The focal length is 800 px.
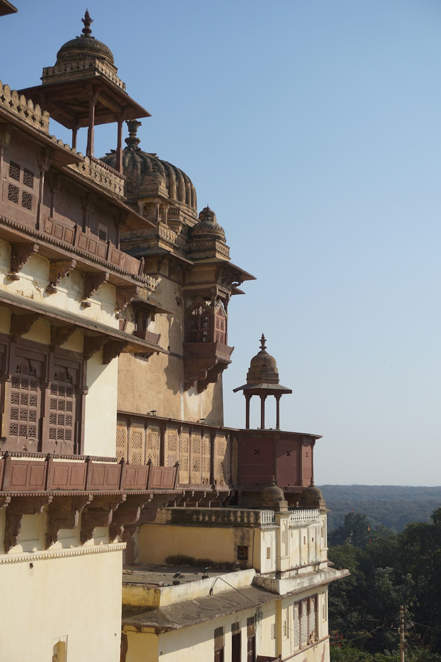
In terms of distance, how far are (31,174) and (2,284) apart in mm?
2450

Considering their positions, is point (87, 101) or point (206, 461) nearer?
point (87, 101)

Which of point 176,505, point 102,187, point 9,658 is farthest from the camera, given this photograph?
point 176,505

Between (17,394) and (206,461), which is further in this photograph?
(206,461)

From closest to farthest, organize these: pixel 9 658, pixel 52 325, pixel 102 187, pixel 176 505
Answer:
pixel 9 658
pixel 52 325
pixel 102 187
pixel 176 505

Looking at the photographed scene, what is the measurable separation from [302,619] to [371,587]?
1502 inches

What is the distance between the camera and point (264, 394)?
1437 inches

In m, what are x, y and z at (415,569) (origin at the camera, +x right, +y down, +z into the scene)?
(14.29, 17.49, 58.41)

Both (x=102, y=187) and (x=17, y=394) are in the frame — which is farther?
(x=102, y=187)

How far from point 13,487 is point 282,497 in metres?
16.1

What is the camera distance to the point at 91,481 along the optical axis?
1563cm

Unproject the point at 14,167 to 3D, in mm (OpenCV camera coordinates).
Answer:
(-3970, -3145, 15391)

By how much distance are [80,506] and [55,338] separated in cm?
342

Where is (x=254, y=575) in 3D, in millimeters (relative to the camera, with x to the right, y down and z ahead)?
(1080, 7714, 25203)

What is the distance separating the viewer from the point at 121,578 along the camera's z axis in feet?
59.9

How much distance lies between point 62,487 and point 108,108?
11655 mm

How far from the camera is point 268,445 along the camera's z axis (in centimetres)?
3322

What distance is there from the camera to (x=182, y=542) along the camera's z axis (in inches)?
1032

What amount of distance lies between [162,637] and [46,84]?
14.3 meters

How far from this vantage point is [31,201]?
52.0 feet

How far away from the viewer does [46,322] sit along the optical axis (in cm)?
1623

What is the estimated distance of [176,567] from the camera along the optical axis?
25953mm
